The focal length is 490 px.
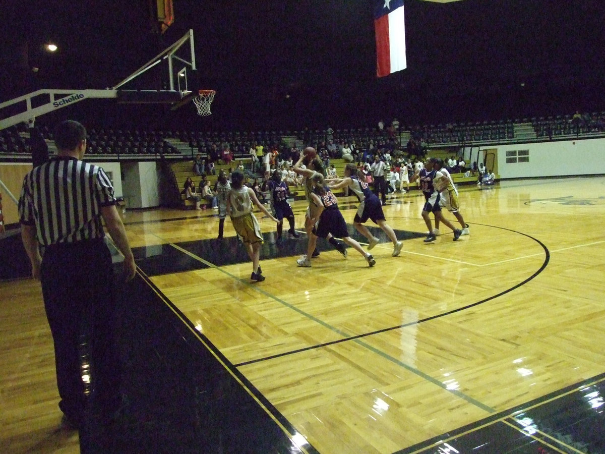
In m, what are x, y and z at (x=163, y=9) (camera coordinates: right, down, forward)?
(-2.26, -3.54, 7.95)

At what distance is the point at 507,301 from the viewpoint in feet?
15.5

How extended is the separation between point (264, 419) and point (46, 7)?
46.0 ft

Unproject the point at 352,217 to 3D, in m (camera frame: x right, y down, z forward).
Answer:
(1.31, -0.24, 12.81)

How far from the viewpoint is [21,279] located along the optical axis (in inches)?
289

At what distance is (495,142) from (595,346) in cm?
2780

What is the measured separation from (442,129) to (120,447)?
1150 inches

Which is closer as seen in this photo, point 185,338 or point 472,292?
point 185,338

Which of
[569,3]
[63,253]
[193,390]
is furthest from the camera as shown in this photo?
[569,3]

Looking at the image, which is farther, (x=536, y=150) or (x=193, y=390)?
(x=536, y=150)

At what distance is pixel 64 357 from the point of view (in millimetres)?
2725

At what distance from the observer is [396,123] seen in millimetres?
27750

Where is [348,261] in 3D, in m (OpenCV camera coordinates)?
(0.69, 0.51, 7.27)

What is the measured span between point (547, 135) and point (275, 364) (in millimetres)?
30070

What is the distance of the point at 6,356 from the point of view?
4.00 metres

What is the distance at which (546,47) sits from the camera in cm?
2589

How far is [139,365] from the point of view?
362cm

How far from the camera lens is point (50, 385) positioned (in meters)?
3.43

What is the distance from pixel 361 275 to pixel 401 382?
3.23 m

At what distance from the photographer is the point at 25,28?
1391cm

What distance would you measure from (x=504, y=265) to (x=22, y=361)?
5.50 m

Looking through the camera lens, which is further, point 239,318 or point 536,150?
point 536,150

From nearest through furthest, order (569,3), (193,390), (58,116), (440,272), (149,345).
(193,390), (149,345), (440,272), (58,116), (569,3)
